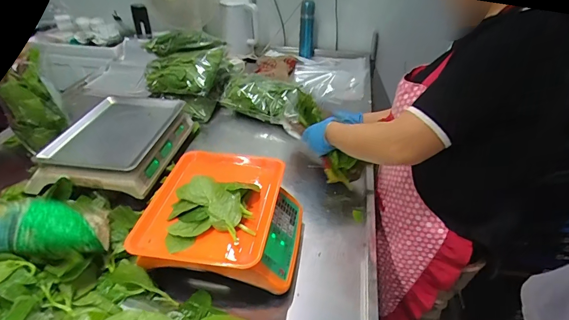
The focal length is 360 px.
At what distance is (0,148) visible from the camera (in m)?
0.973

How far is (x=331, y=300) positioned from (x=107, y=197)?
1.753ft

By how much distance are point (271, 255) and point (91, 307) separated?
311mm

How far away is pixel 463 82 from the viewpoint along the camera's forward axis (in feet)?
2.283

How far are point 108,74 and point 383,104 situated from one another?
1.109 m

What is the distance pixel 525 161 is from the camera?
0.884 metres

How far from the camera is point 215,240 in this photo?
1.982 feet

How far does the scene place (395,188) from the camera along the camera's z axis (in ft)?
2.583

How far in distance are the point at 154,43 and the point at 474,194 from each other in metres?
0.985

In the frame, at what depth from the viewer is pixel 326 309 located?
2.077 ft

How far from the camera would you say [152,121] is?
93.8 centimetres

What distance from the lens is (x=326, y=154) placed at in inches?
33.42

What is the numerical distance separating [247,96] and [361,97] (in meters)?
0.400

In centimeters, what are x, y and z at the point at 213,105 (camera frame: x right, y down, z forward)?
(-22.1, -16.8, 110.9)

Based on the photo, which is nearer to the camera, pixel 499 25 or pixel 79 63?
pixel 499 25

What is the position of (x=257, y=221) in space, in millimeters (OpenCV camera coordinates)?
(-49, 110, 643)

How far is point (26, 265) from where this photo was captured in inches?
23.21

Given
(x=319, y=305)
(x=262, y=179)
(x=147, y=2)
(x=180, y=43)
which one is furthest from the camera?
(x=147, y=2)

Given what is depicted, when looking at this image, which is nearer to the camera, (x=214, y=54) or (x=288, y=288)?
(x=288, y=288)

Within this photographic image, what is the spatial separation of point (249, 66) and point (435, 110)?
0.757 m

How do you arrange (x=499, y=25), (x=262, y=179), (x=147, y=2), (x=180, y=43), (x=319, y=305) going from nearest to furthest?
1. (x=499, y=25)
2. (x=319, y=305)
3. (x=262, y=179)
4. (x=180, y=43)
5. (x=147, y=2)

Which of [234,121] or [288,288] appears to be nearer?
[288,288]

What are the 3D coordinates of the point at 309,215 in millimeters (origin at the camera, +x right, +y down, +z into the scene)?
(59, 133, 853)
